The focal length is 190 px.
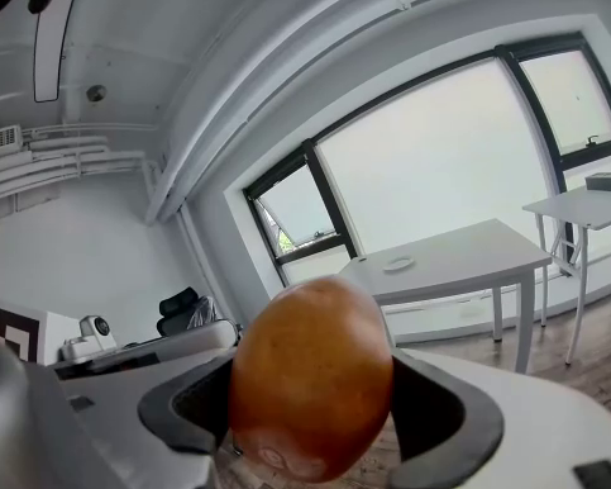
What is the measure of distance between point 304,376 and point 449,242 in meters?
0.97

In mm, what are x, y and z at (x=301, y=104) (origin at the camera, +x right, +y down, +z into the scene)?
(-31, -987, 1184)

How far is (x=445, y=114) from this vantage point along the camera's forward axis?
1000 millimetres

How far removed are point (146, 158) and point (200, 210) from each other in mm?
936

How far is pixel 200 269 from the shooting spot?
6.974 feet

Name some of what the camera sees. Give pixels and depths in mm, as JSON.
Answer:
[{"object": "plate", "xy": [397, 265], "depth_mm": 792}, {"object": "fruit", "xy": [309, 366], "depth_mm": 66}]

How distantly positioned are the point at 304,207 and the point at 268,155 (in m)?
0.64

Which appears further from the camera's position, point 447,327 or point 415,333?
point 415,333

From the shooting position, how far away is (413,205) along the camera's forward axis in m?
1.31

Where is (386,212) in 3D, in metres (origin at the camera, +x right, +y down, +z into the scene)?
(0.638, -0.258, 1.430)

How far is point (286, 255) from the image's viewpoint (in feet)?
6.60

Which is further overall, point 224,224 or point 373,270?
point 224,224

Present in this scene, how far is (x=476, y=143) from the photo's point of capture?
94.8cm

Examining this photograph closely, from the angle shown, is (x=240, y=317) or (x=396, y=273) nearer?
(x=396, y=273)

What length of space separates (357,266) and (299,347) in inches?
40.86

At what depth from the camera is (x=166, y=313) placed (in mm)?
1336

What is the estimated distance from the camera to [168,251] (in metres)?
2.13

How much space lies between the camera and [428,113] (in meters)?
1.06
